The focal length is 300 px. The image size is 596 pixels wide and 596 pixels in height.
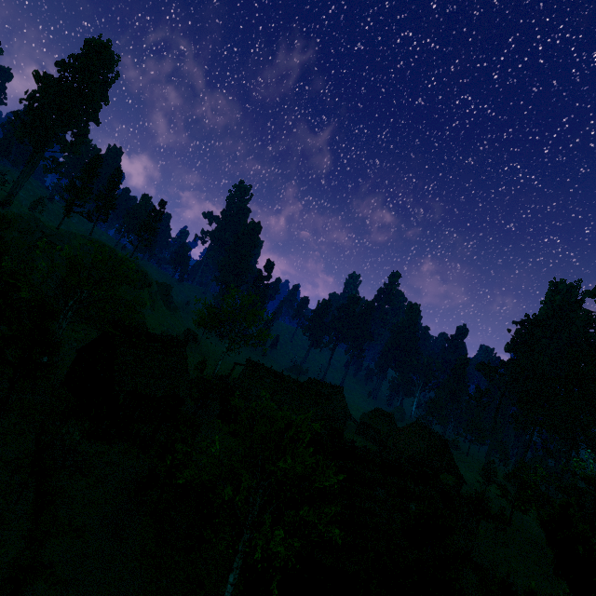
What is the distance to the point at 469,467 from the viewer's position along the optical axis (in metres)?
66.1

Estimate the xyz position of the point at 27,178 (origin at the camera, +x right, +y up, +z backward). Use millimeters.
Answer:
(-58440, 25851, -64375)

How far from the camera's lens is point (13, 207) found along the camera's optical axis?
73.9 m

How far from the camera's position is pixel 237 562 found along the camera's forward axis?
13445mm

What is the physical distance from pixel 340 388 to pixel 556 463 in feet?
190

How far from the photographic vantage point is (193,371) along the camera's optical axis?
5216cm

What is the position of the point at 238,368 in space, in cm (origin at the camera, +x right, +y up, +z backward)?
(-1425, -1694, -7181)

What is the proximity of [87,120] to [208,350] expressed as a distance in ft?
197

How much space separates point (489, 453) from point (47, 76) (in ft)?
391

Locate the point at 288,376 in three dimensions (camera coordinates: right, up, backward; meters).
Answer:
(-1.37, -10.99, -41.62)

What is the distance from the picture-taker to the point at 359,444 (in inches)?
2186

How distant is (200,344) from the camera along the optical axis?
73.9 m

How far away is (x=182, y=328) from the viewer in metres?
76.4

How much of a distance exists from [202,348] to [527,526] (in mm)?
65941

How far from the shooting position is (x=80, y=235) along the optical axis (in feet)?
197

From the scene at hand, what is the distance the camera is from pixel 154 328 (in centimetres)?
6231
